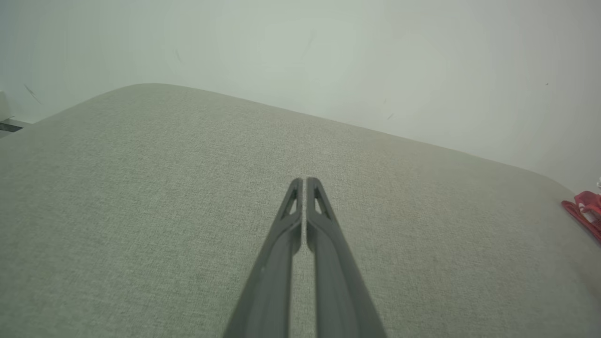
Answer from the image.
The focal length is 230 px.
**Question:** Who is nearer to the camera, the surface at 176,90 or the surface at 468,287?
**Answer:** The surface at 468,287.

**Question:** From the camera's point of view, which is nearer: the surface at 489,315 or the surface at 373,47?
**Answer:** The surface at 489,315.

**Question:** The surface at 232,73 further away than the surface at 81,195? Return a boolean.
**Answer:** True

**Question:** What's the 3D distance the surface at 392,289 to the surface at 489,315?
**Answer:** 96 millimeters.

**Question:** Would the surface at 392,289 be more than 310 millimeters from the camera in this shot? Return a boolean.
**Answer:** False

